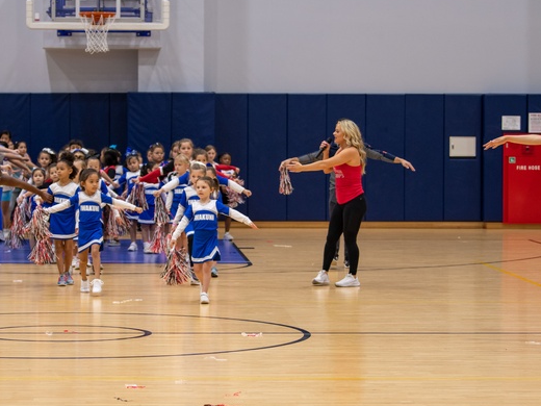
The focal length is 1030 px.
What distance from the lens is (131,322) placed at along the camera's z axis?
33.6 ft

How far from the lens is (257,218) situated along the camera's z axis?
23.1 m

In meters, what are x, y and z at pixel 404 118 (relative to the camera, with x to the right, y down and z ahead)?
(2.95, -1.88, 23.05)

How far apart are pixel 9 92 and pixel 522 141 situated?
15155mm

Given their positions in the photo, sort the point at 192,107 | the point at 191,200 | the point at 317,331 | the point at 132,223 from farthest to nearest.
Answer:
the point at 192,107, the point at 132,223, the point at 191,200, the point at 317,331

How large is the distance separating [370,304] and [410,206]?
462 inches

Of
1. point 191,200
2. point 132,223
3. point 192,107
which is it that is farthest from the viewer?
point 192,107

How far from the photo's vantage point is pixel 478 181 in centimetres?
2339

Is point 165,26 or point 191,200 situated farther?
point 165,26

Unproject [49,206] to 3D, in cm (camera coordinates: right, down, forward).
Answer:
(-283, 5, 1308)

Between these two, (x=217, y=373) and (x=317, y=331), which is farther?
(x=317, y=331)

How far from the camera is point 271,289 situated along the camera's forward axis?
12835mm

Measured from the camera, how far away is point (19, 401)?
6.89 m

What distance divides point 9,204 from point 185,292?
797cm

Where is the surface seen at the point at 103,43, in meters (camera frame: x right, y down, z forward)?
(-3.39, -3.25, 20.81)

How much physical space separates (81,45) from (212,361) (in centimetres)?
1459

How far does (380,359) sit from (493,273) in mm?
6788

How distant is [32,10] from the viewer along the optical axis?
20.7 meters

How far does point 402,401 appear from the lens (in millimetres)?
7137

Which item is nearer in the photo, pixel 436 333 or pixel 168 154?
pixel 436 333

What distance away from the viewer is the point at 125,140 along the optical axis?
74.4 feet

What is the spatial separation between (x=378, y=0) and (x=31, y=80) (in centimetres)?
794

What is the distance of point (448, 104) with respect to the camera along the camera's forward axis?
23.1 meters
